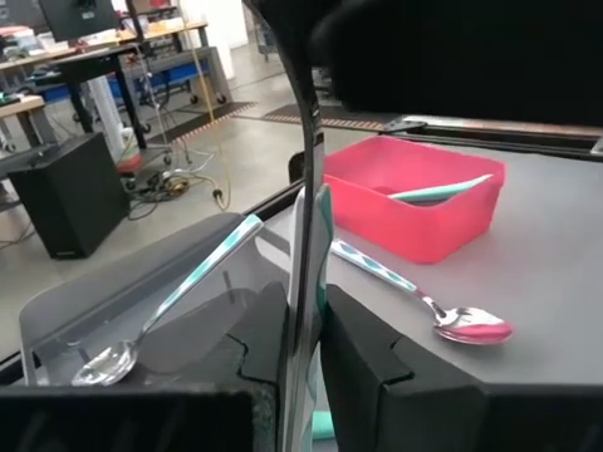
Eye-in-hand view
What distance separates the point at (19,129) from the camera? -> About 288.3cm
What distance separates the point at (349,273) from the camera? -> About 40.6cm
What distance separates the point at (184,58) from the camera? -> About 407.1cm
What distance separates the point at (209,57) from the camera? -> About 477.5cm
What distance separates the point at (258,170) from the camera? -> About 303.9cm
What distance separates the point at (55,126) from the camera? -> About 268.8cm
